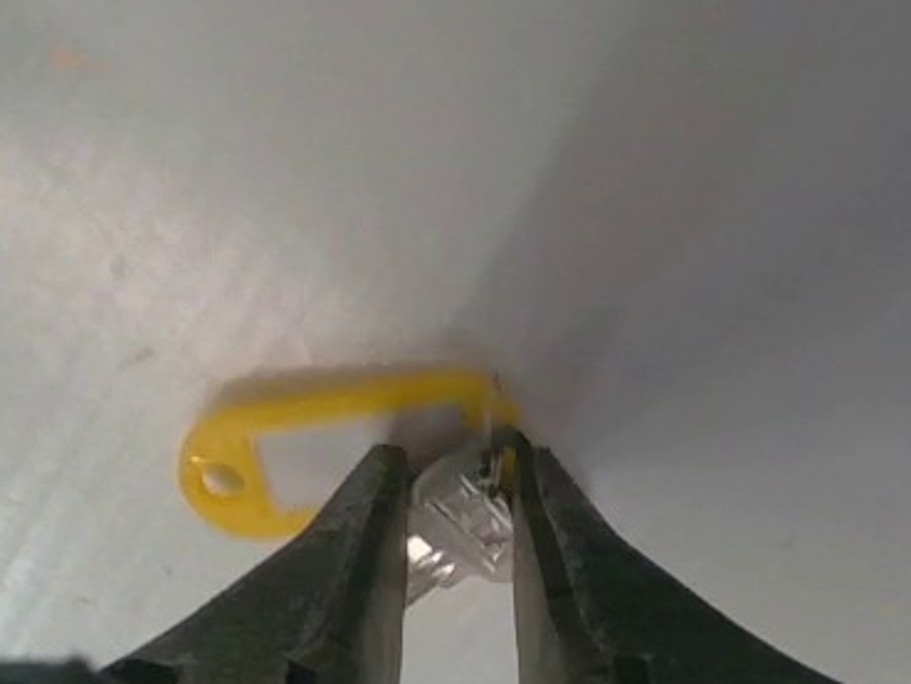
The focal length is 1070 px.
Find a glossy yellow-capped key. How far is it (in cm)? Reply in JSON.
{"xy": [290, 430], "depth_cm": 15.2}
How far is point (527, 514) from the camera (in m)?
0.12
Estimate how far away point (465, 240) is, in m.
0.14
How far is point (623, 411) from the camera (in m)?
0.15
